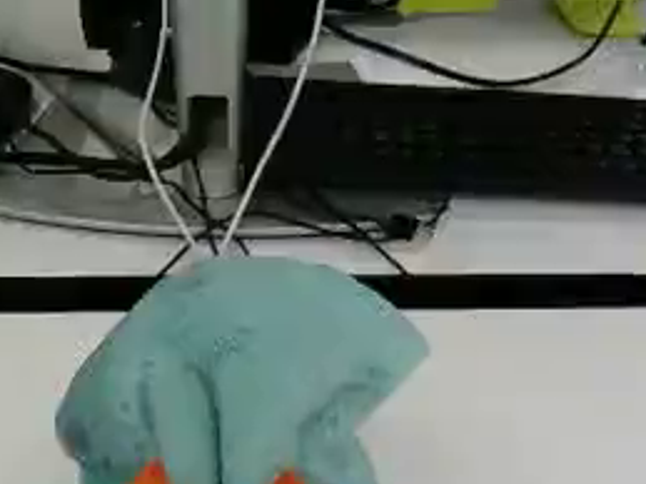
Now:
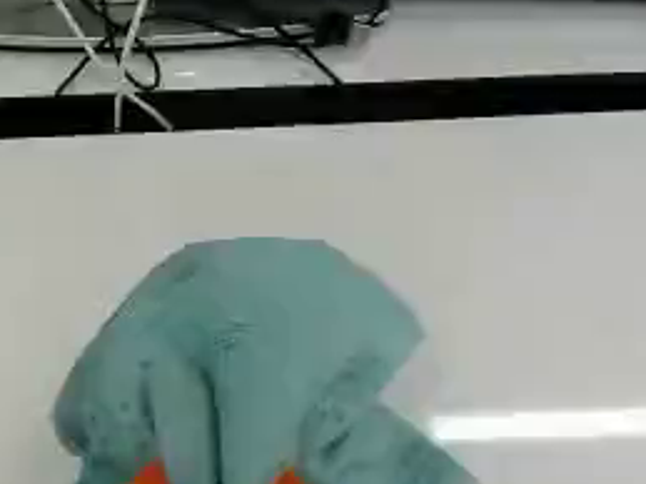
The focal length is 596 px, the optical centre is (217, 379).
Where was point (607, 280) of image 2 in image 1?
out of view
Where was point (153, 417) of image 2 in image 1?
moved
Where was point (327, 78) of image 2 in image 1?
[394, 269]
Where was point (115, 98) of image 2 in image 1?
hidden
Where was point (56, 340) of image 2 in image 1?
out of view
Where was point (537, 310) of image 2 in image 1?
out of view
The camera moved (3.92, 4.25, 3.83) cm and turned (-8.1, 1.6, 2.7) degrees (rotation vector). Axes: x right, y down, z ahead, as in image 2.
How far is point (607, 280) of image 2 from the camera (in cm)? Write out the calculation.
In image 1: out of view, so can't triangulate
Estimated depth: about 29.7 cm
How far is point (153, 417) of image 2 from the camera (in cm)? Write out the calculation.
In image 1: it moved, so can't triangulate
Estimated depth: about 14.8 cm
